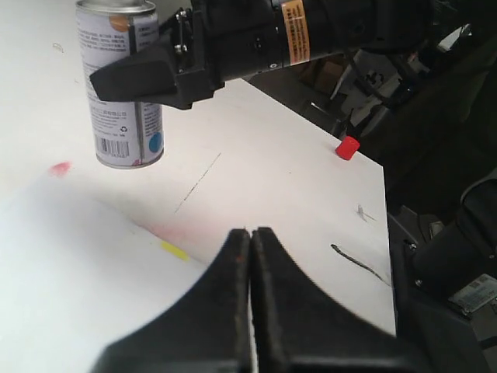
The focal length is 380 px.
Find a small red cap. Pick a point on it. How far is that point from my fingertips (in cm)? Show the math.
Where the fingertips would meet: pixel (252, 271), depth ≈ 12.0 cm
Small red cap: pixel (347, 148), depth ≈ 74.2 cm
Ahead = object depth - fingertip depth = 74.2 - 12.0 = 62.2 cm
Right of the fingertips ≈ 19.2 cm
Down from the fingertips ≈ -7.3 cm
Total distance = √(ahead² + right² + down²) = √(62.2² + 19.2² + (-7.3)²) = 65.5 cm
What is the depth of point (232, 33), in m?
0.244
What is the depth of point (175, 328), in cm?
6.3
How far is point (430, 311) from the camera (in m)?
0.492
